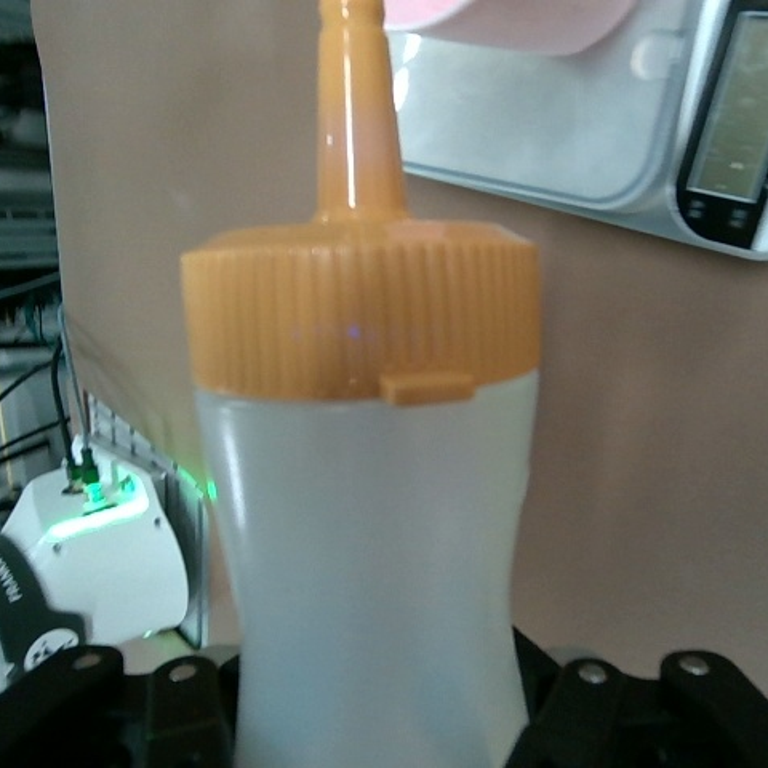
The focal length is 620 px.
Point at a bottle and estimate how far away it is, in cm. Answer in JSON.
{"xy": [365, 335], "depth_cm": 7.6}
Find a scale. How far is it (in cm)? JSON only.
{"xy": [711, 124], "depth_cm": 20.5}
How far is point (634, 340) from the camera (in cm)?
25.9
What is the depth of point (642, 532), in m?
0.28
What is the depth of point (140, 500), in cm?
55.3
